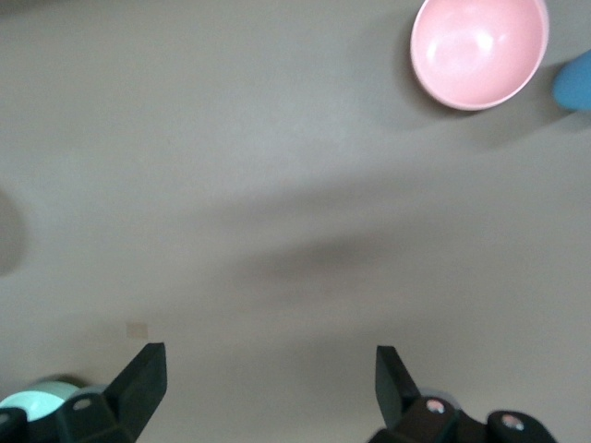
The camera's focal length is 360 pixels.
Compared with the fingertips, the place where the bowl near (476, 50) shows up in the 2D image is higher.
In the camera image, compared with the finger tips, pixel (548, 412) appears lower.
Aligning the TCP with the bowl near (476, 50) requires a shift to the right.
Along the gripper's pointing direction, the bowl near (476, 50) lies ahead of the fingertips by 26 cm.
